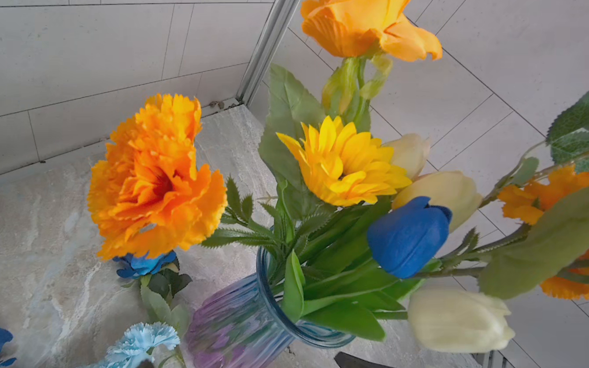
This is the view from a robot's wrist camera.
Is point x=322, y=131 nearer the camera than the dark blue tulip bud seen at x=410, y=238, or is it the reverse?
Answer: The dark blue tulip bud seen at x=410, y=238
Any idea how far point x=226, y=348 is from the dark blue tulip bud seen at x=410, y=238? (Unit: cm)
Answer: 23.0 cm
Say the depth of point x=76, y=293. (Unit: cm)
Answer: 30.9 cm
How far from point x=340, y=35 is point x=76, y=293? (Unit: cm)
Answer: 36.9 cm
How much more distant than point x=340, y=35 is point x=299, y=337? (Unit: cm)
Answer: 3.5 cm
So is point x=438, y=17 further from the camera than 80 cm, would you say? (Y/N)
Answer: N
